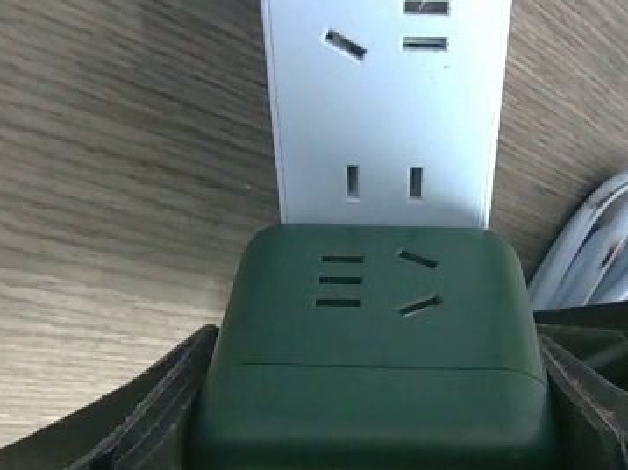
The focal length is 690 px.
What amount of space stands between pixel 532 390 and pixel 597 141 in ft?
0.561

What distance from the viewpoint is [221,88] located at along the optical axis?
16.2 cm

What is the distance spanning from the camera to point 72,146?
0.151 meters

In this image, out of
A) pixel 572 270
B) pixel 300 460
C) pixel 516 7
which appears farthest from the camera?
pixel 572 270

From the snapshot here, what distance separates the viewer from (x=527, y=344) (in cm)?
10.9

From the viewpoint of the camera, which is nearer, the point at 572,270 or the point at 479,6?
the point at 479,6

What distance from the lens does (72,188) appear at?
156mm

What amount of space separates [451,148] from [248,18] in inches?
2.32

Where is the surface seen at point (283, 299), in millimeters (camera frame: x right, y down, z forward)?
(-5, 11, 120)

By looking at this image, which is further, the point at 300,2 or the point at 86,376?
the point at 86,376

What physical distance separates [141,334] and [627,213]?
0.182 m

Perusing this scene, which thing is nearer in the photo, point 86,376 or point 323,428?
point 323,428

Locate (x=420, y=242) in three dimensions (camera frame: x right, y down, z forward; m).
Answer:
(0.021, 0.002, 0.133)

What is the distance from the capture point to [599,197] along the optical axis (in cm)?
25.2

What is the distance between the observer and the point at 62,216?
0.516 ft

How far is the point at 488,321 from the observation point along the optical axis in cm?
11.3

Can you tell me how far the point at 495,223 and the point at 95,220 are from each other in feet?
0.444

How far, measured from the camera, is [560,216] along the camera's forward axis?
0.838 ft

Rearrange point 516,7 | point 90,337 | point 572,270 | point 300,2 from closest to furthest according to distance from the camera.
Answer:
point 300,2, point 90,337, point 516,7, point 572,270

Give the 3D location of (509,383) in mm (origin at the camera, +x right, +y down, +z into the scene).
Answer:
(30, 23, 102)

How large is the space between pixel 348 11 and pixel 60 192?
7.6 cm

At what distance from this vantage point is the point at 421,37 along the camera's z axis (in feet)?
0.392

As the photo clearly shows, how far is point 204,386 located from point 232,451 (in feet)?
0.039
